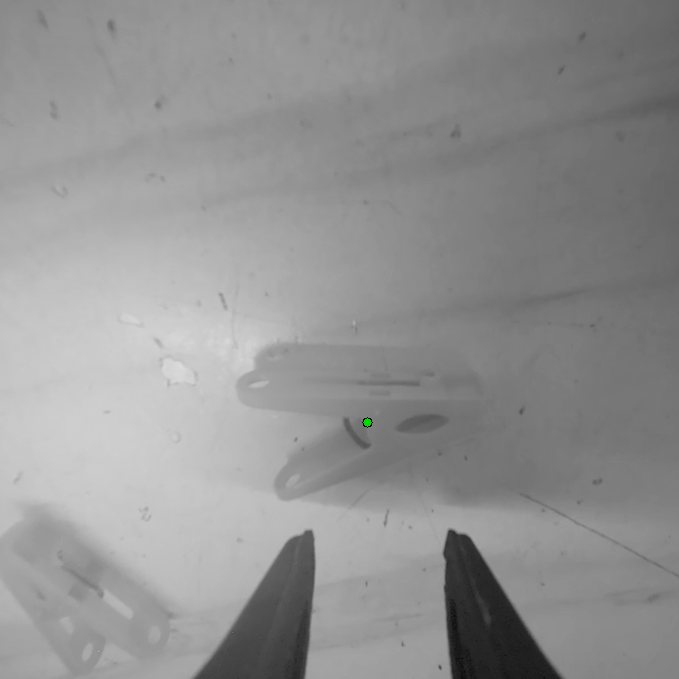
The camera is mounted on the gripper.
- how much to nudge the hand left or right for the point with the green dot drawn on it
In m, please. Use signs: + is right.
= -0.004
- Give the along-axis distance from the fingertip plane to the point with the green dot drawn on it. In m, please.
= 0.008
